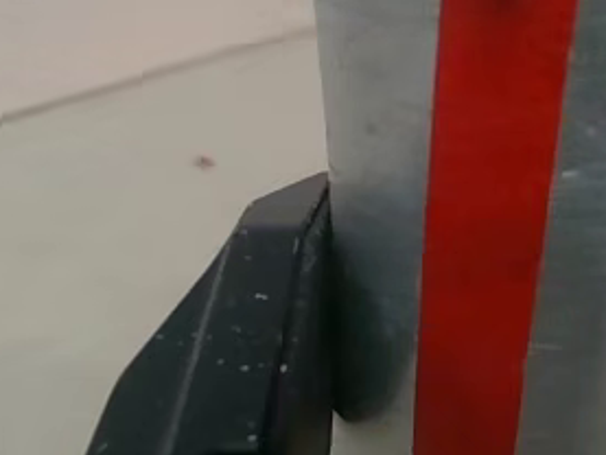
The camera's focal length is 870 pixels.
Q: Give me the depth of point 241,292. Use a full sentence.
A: The photo places point 241,292 at a depth of 7.3 cm.
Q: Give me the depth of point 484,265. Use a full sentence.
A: The photo places point 484,265 at a depth of 6.6 cm.
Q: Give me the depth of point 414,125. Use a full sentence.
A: The photo places point 414,125 at a depth of 6.4 cm.
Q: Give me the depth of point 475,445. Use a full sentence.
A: The photo places point 475,445 at a depth of 7.5 cm.
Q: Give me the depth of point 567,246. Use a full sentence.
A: The photo places point 567,246 at a depth of 6.5 cm.
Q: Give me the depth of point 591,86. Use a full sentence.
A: The photo places point 591,86 at a depth of 5.9 cm.
